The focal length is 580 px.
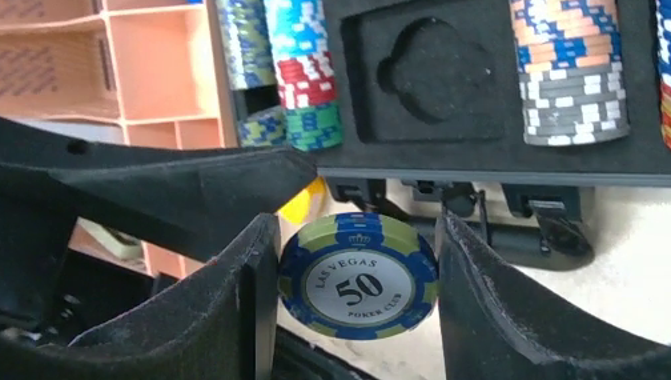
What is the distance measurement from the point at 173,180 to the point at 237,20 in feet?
0.61

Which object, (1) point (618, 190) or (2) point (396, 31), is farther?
(2) point (396, 31)

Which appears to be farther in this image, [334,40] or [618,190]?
[334,40]

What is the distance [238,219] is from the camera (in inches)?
7.95

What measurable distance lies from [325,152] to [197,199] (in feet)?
0.47

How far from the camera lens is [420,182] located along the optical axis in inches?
11.40

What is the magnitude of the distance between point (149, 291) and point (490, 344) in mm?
173

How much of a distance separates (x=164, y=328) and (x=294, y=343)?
0.43m

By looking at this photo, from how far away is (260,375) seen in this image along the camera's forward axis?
0.383 ft

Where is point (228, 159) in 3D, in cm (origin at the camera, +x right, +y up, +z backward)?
(-3.4, 1.0, -18.5)

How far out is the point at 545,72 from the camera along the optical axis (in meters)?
0.20

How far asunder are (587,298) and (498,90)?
4.76 inches

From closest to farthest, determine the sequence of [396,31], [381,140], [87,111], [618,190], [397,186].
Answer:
[618,190] → [396,31] → [381,140] → [397,186] → [87,111]

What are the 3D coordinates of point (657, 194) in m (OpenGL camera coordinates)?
(0.144, -0.002, -0.251)

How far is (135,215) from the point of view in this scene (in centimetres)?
20.1

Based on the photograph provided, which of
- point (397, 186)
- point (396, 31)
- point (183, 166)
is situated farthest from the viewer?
point (397, 186)

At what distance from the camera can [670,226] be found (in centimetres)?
25.0

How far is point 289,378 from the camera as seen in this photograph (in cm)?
49.3

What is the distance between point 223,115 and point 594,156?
285mm

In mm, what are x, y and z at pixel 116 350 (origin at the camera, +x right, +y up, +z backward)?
(-25, -18, -67)

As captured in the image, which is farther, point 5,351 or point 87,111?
point 87,111

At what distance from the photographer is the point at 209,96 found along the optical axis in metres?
0.47

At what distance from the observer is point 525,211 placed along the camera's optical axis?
25.1 centimetres
